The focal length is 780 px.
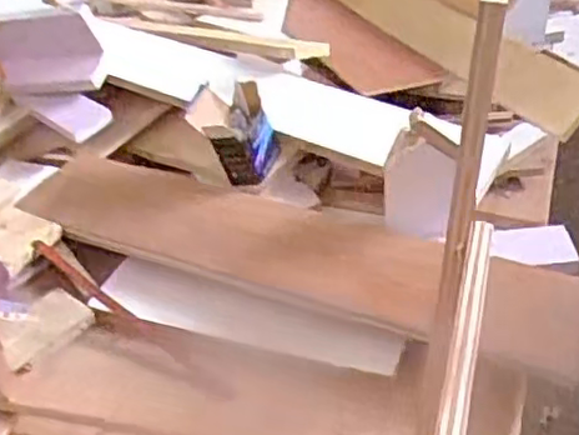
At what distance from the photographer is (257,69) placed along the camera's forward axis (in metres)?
1.05

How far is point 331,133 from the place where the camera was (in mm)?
974

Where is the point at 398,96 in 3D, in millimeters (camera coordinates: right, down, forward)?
(143, -158, 1012)

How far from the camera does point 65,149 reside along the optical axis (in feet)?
3.33

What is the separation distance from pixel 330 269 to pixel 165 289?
0.17 m

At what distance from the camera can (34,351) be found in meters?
0.77

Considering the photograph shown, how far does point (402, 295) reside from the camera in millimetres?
763

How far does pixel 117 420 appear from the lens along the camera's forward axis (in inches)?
27.54

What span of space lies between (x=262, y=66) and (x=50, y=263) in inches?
15.42

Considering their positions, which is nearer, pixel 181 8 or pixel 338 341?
pixel 338 341

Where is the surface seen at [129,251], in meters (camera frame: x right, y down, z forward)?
(-0.172, 0.037, 0.843)

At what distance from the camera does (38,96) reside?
1.01 m

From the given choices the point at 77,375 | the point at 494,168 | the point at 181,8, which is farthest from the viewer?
the point at 181,8

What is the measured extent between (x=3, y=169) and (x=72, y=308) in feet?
0.84

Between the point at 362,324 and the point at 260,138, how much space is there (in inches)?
10.42

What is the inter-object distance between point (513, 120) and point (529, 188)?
91mm

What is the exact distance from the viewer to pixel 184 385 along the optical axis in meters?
0.74

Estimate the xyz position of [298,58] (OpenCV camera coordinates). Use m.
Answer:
(0.013, -0.211, 1.030)

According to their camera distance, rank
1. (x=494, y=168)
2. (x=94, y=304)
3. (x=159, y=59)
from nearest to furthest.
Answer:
(x=94, y=304) → (x=494, y=168) → (x=159, y=59)

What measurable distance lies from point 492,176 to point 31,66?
0.61m

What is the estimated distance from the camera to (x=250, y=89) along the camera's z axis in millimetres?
917

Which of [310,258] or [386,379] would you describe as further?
[310,258]

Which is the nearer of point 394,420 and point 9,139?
point 394,420
